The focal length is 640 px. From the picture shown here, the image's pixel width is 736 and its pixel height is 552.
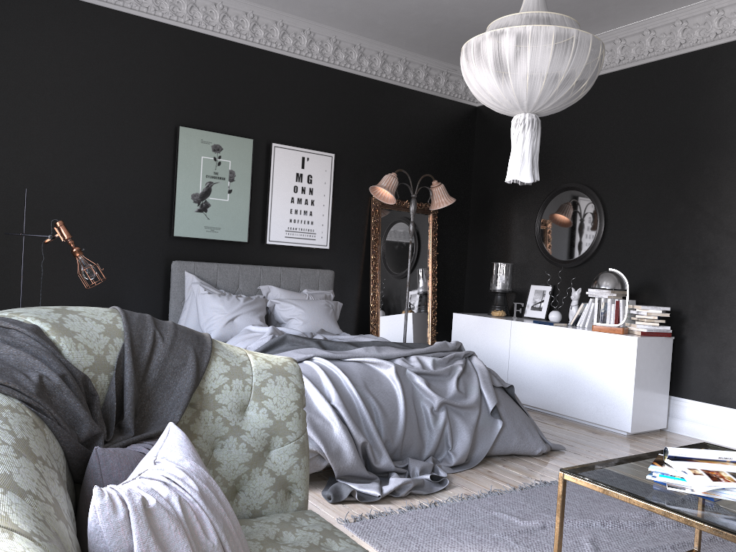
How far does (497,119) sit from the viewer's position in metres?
7.94

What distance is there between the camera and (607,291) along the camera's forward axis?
242 inches

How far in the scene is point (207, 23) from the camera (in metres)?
6.17

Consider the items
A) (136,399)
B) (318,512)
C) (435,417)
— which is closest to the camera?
(136,399)

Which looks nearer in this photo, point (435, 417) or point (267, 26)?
point (435, 417)

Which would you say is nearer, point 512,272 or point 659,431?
point 659,431

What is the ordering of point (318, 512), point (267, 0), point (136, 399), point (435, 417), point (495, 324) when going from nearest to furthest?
point (136, 399), point (318, 512), point (435, 417), point (267, 0), point (495, 324)

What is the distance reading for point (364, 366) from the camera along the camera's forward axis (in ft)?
14.5

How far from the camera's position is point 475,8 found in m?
6.15

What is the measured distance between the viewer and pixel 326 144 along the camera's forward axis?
704 cm

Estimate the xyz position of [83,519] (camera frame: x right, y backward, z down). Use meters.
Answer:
(-0.70, -1.55, 0.56)

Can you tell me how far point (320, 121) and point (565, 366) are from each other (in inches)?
143

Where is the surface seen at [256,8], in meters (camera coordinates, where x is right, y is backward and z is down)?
(-1.12, -6.39, -2.81)

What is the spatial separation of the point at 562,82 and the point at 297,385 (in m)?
2.13

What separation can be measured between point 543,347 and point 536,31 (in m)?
3.80

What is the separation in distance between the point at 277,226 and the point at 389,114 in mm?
2000

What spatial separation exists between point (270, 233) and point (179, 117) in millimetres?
1436

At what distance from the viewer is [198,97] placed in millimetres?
6218

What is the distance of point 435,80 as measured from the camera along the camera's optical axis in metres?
7.78

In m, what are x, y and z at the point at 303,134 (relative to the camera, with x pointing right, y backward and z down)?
(-0.69, -6.88, -1.67)

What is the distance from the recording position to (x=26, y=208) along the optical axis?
5.45 meters

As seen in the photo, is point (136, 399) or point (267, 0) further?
point (267, 0)

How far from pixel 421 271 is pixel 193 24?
145 inches
